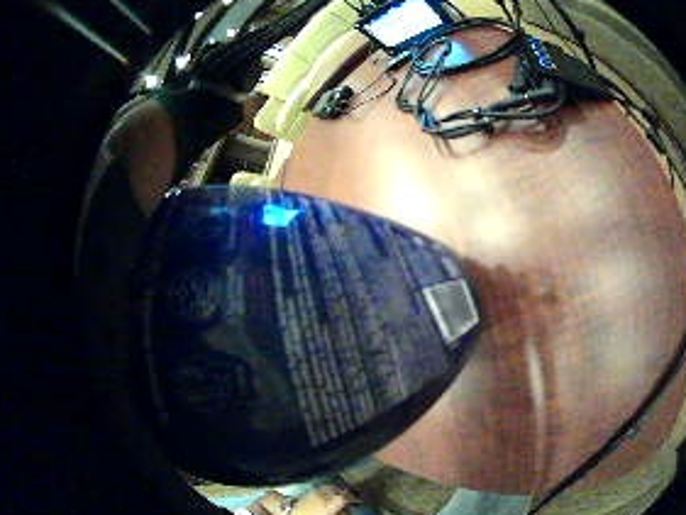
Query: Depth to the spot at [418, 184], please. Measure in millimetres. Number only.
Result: 166
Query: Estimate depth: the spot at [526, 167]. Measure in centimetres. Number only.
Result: 8.5
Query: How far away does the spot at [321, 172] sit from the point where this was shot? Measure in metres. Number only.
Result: 0.346
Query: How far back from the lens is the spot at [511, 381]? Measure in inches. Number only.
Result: 3.1
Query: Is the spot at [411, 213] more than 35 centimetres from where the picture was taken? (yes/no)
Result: No
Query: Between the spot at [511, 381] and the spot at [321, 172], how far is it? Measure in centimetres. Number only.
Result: 40.7
